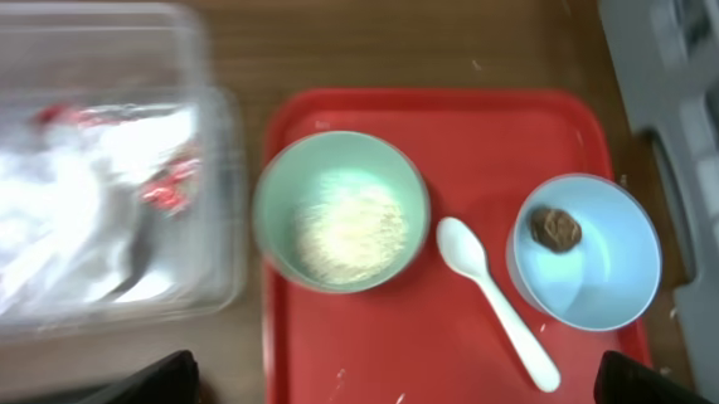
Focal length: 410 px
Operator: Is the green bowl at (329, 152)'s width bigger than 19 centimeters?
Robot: Nope.
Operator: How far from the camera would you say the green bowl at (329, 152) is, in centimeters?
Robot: 31.6 centimeters.
